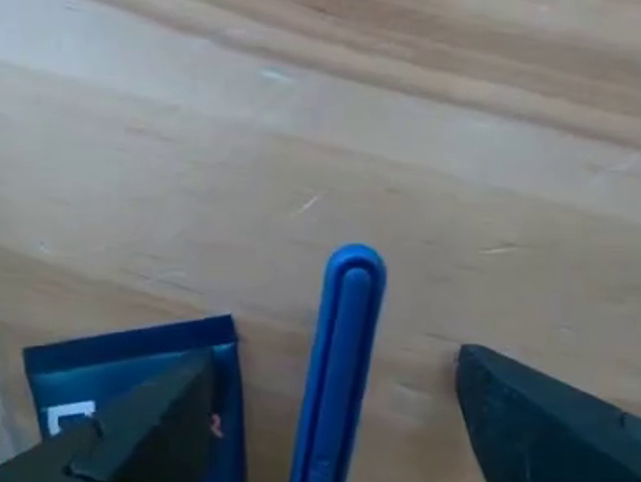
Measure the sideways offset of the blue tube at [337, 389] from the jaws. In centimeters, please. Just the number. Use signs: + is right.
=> -0.3
